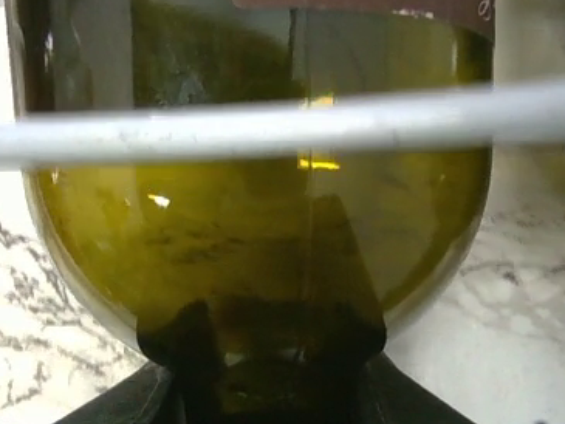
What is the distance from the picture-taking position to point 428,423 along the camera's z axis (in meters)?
0.081

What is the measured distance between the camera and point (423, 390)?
0.096m

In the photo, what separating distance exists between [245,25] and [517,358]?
0.121 meters

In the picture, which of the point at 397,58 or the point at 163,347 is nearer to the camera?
the point at 397,58

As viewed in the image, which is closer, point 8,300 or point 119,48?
point 119,48

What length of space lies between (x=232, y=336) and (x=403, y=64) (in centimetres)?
4.7

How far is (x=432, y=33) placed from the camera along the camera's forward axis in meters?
0.073

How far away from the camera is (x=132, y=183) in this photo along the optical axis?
86 millimetres

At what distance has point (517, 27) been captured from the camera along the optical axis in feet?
0.475

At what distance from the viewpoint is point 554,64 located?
145 millimetres

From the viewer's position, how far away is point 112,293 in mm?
94

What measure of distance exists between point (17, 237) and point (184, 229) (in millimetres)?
93

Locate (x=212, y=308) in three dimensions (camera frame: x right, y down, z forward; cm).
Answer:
(-1.0, 1.4, 9.0)

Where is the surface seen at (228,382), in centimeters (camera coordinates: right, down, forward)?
(-0.9, 2.8, 9.7)

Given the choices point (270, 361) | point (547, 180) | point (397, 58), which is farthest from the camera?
point (547, 180)

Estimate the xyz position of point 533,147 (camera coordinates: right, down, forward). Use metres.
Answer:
(0.061, -0.016, 0.147)

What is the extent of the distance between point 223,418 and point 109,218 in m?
0.039

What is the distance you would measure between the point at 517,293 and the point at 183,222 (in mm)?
100

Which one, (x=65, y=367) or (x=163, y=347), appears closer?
(x=163, y=347)

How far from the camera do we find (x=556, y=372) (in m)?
0.152

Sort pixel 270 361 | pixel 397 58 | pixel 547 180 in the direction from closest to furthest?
pixel 397 58 < pixel 270 361 < pixel 547 180

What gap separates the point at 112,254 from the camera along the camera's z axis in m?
0.091

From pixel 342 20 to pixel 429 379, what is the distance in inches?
4.43
